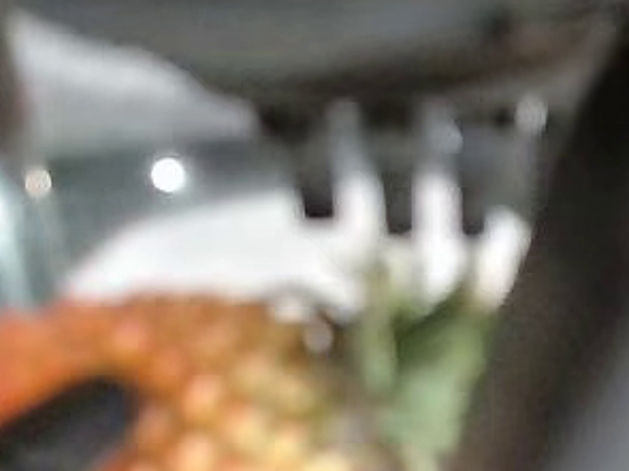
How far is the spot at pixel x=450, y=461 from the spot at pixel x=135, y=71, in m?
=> 0.188
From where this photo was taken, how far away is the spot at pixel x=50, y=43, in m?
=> 0.217
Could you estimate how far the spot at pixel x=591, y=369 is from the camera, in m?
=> 0.056
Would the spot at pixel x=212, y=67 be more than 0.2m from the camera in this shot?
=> no
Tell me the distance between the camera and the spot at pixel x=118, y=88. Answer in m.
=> 0.236
